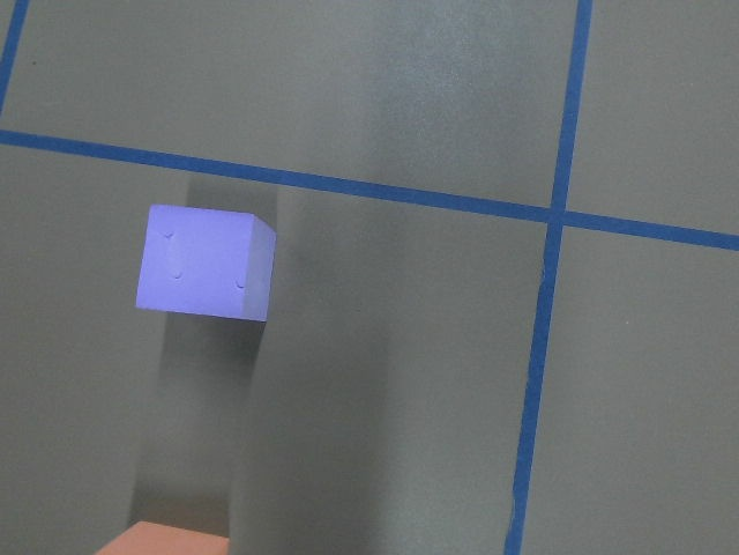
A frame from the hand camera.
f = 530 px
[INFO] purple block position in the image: (204, 261)
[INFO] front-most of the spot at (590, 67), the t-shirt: not in view
